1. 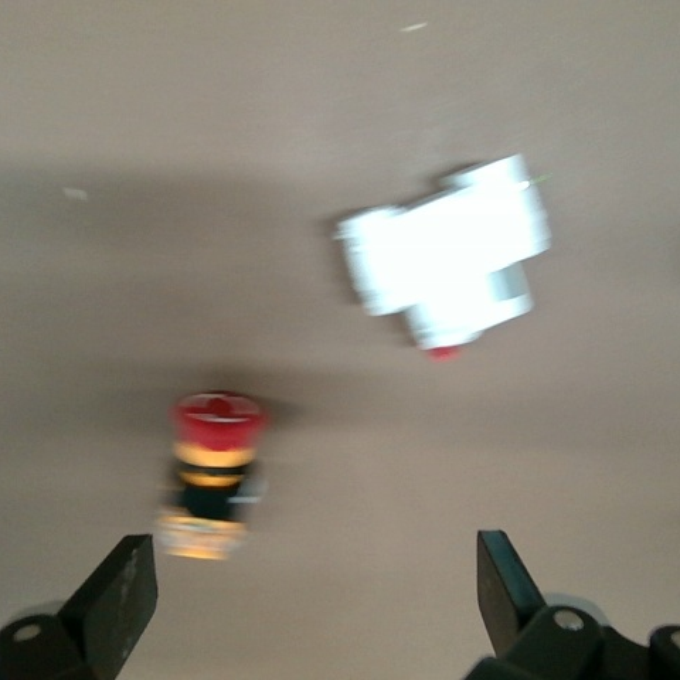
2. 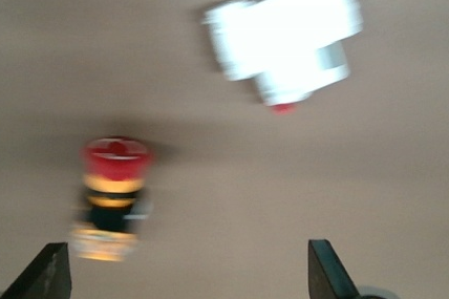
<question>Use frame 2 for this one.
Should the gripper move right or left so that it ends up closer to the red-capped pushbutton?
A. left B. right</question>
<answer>A</answer>
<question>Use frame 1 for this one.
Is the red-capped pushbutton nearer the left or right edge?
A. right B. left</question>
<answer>B</answer>
